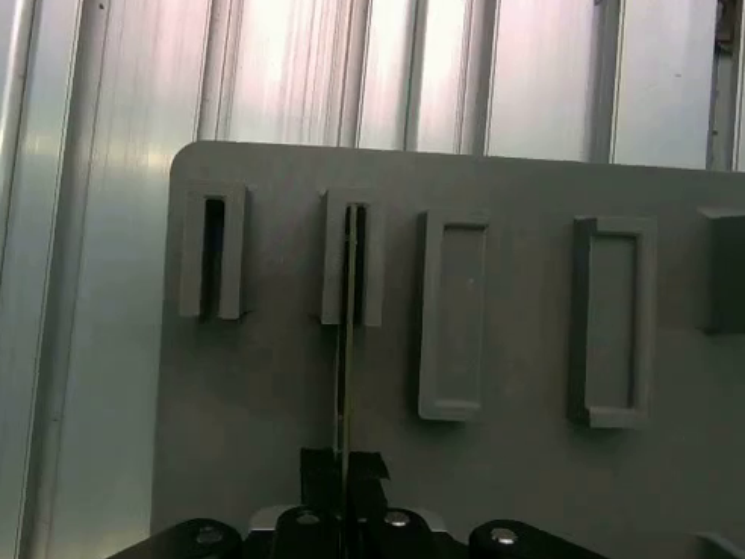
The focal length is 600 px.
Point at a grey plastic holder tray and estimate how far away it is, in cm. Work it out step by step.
Position in the image: (547, 382)
Edge pixels: (466, 532), (488, 159)
Apparent span = sqrt((488 - 466)^2 + (532 - 159)^2) = 374 px
Physical span ≈ 10.9 cm
Depth = focal length * physical span / apparent span = 600 * 10.9 / 374 = 17.5 cm
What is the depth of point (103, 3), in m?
0.186
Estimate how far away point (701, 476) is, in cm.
17.4
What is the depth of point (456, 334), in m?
0.167
